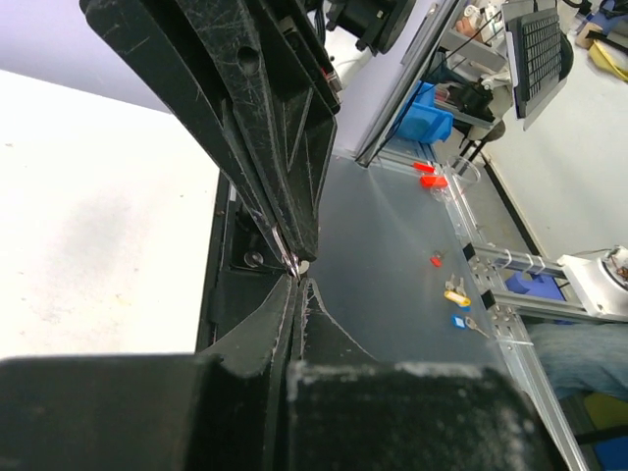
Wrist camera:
| larger camera distance pixel (563, 178) or pixel (46, 39) | Pixel (563, 178). |
| pixel (607, 317) depth | 82 cm. |
| pixel (26, 101) z-depth | 65 cm. |
| closer to viewer pixel (521, 288) vs pixel (623, 239) | Pixel (521, 288). |
| measured depth of pixel (559, 446) | 61 cm. |
